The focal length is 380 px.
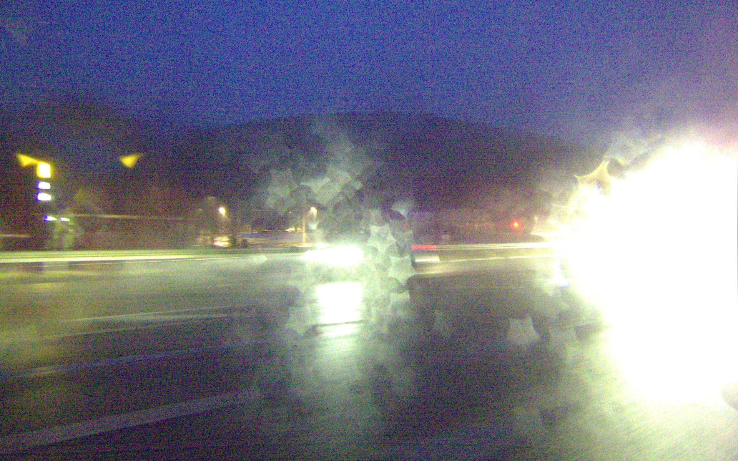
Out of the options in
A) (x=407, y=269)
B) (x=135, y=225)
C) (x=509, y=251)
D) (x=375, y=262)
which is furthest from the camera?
(x=135, y=225)

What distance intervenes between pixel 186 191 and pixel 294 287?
156 feet

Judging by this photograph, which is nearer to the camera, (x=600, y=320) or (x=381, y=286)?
(x=600, y=320)

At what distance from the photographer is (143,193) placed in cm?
4147

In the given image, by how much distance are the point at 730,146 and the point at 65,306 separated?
31.4 meters

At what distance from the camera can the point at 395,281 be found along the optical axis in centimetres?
1083

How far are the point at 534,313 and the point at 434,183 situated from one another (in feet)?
114

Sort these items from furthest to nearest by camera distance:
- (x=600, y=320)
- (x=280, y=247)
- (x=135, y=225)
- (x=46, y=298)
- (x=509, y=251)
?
(x=135, y=225) > (x=509, y=251) > (x=280, y=247) > (x=46, y=298) > (x=600, y=320)

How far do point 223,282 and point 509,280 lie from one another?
8.12 metres

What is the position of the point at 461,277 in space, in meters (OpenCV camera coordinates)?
(2.86, 1.34, 12.06)

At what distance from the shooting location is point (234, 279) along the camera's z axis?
1054 cm

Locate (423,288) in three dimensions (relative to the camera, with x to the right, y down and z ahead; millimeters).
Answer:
(1323, 1354, 9617)

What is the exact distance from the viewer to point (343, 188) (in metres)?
76.5

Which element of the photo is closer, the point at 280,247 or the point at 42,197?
the point at 280,247

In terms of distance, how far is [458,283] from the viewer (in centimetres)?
1054

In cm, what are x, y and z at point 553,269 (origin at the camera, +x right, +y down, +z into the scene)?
(682, 133, 1421)

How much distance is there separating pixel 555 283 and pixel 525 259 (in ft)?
31.4

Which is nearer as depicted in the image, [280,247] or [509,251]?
[280,247]

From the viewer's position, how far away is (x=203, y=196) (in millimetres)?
50577

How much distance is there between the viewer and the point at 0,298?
298 inches

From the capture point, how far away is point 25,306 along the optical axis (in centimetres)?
690

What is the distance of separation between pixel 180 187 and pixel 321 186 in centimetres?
2989

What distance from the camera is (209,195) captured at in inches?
1985
